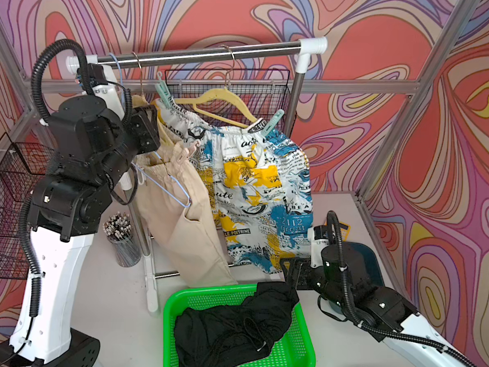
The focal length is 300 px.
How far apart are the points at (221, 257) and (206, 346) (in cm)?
26.5
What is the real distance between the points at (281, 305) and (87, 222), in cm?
58.5
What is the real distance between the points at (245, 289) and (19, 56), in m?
0.917
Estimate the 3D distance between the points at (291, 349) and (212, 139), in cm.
60.2
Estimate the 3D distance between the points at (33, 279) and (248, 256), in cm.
66.3
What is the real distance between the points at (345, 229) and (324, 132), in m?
0.356
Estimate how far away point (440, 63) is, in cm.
84.0
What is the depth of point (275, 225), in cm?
79.6
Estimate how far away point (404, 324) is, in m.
0.486
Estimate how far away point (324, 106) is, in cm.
98.7
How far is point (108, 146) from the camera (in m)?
0.397
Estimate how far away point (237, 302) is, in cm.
88.7
